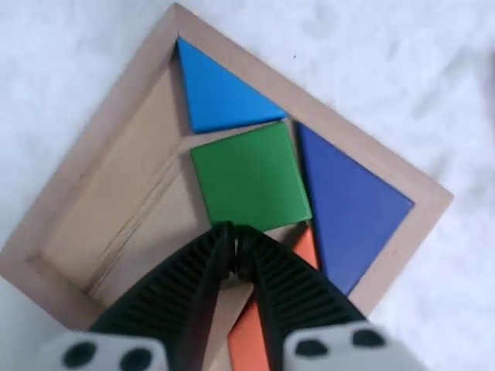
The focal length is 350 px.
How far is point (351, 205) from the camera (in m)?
0.127
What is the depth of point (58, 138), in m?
0.138
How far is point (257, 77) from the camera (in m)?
0.128
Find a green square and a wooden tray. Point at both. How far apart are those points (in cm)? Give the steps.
Green square: at (247, 178), depth ≈ 12.9 cm
Wooden tray: at (107, 124), depth ≈ 13.5 cm
Difference across the image ≈ 5.8 cm
Depth difference = 13.5 - 12.9 = 0.6 cm
Total distance = sqrt(difference across the image^2 + depth difference^2) = sqrt(5.8^2 + 0.6^2) = 5.8 cm
